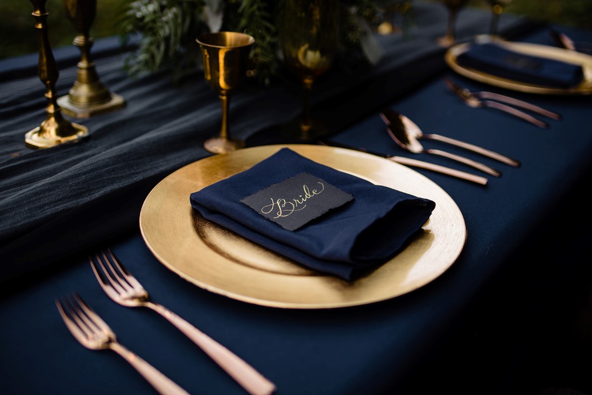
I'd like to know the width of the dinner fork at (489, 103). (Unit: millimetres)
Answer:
23 mm
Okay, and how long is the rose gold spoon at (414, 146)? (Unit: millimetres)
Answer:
196 mm
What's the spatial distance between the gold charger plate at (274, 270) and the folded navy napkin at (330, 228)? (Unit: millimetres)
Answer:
72 mm
